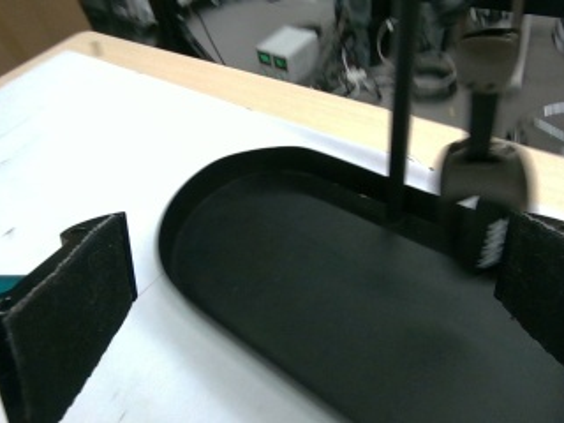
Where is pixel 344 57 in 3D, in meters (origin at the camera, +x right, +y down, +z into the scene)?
(0.258, -0.639, 1.589)

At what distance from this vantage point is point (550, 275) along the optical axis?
3.07 inches

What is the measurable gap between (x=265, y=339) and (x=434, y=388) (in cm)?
10.3

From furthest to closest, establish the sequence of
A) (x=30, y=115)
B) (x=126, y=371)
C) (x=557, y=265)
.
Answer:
(x=30, y=115) > (x=126, y=371) > (x=557, y=265)

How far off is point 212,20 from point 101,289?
2.532 meters

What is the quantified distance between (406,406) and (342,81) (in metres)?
1.491

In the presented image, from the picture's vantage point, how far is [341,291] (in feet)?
0.860

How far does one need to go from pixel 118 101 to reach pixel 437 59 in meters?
1.388

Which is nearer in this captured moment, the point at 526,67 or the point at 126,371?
the point at 126,371

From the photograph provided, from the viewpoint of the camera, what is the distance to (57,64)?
575 mm

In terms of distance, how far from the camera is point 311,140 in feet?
1.210

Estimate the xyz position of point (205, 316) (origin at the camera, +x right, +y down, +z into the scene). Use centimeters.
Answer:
(-5.3, 7.2, 26.3)

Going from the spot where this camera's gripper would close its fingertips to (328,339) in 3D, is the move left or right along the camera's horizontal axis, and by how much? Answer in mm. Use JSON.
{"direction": "right", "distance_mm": 23}

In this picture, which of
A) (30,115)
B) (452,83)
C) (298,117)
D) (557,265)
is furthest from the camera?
(452,83)

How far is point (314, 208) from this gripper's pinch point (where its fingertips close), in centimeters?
20.1

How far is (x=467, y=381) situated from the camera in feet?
0.705

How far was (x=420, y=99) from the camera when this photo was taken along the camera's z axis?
148.6 cm

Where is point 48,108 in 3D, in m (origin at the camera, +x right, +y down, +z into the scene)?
(-0.304, -0.134, 0.489)

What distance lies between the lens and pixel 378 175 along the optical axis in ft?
0.939

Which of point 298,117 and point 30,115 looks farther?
point 30,115

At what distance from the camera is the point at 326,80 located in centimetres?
157.3

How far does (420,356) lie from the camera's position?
0.227m

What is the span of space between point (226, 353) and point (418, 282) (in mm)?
135

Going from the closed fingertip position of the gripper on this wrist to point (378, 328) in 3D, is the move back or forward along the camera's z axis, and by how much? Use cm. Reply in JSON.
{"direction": "forward", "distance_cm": 12.9}

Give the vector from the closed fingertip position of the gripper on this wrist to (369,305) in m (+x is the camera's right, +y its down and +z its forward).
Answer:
(0.051, 0.056, 0.141)

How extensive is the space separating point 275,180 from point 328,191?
49 millimetres

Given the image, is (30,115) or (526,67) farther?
(526,67)
